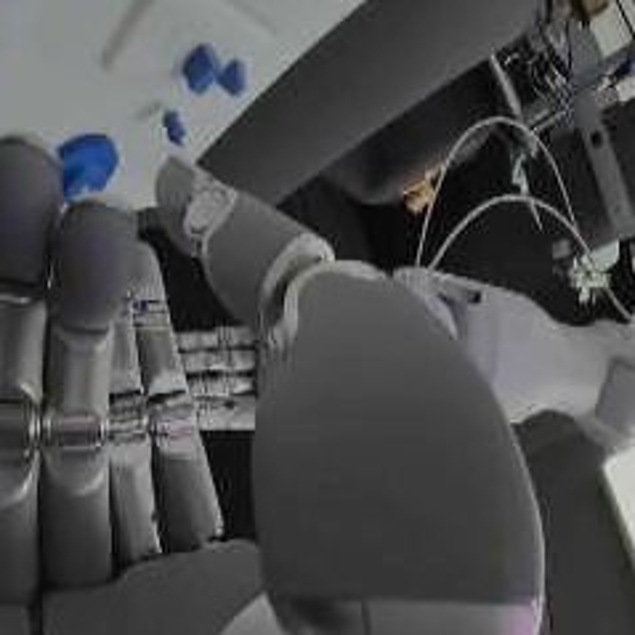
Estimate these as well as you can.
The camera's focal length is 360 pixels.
How much more depth does the spot at (187, 94) have than the spot at (144, 75)? In cm, please.
roughly 5 cm
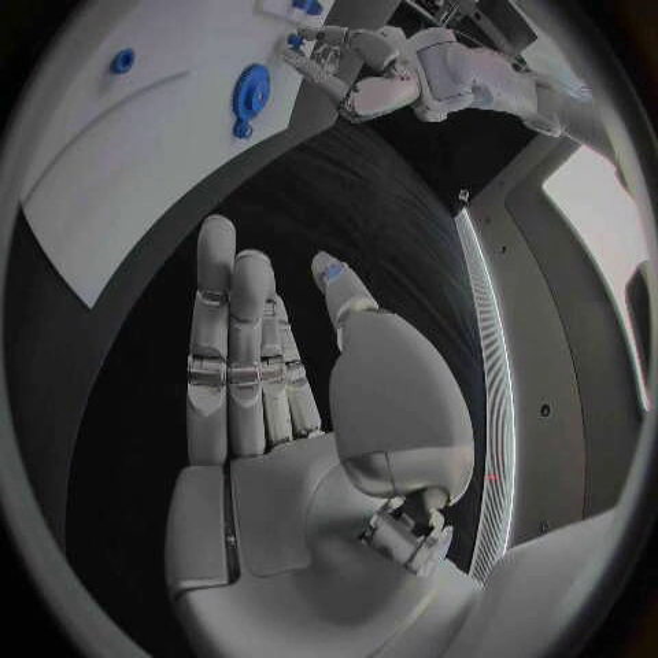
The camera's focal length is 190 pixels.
How much more depth does the spot at (232, 187) have than the spot at (172, 239)? In cm, please.
roughly 8 cm
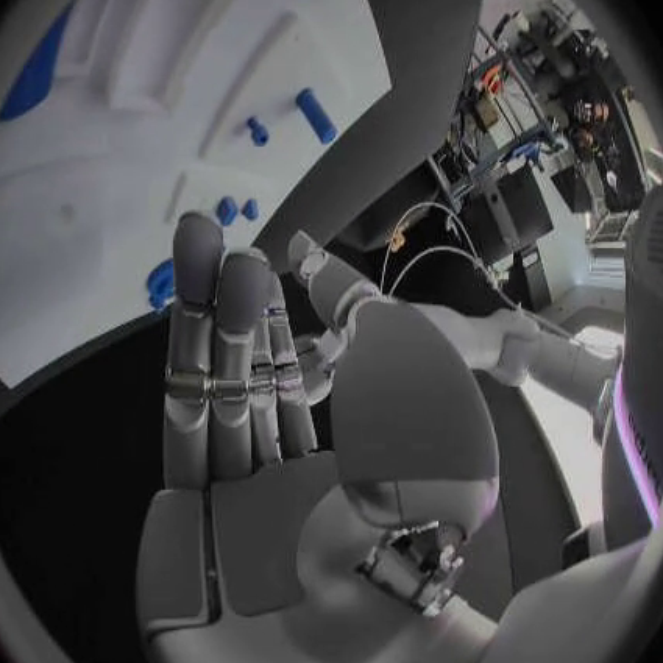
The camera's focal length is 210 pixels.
How much more depth does the spot at (258, 197) have than the spot at (203, 172)? In cm, please.
roughly 9 cm
